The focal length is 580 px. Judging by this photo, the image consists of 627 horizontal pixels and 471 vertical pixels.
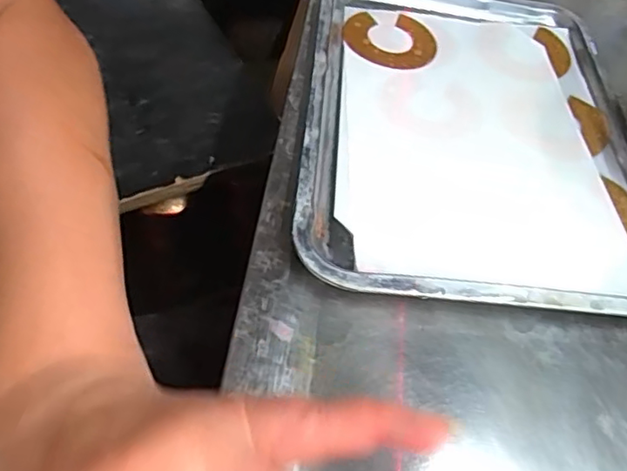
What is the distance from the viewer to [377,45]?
49.5 cm

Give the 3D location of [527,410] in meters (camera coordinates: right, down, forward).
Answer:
(0.117, 0.095, 0.320)

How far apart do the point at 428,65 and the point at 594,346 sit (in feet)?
0.876

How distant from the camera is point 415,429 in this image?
0.585 ft

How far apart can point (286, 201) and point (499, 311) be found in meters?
0.149

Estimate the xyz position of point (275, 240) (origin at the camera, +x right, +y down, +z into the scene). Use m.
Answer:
(-0.022, 0.002, 0.362)

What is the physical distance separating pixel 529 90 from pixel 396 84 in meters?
0.116

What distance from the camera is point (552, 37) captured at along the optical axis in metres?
0.525

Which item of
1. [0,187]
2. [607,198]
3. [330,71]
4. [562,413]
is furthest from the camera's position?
[330,71]

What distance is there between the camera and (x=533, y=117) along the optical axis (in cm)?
45.2

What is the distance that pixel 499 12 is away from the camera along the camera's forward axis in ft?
1.760

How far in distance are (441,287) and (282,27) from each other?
154.6 cm

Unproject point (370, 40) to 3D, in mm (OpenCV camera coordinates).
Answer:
(50, -173, 499)

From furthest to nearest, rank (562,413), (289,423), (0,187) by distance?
(562,413) → (0,187) → (289,423)

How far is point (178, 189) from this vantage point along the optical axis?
23.37 inches

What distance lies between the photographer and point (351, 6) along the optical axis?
0.530 meters

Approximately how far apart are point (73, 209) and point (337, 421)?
6.00 inches

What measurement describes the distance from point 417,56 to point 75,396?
0.396 metres

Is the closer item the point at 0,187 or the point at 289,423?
the point at 289,423

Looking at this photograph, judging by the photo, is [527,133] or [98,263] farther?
[527,133]

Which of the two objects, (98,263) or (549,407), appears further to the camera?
(549,407)

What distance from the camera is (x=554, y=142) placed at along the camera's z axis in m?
0.445

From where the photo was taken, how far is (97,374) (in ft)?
0.708
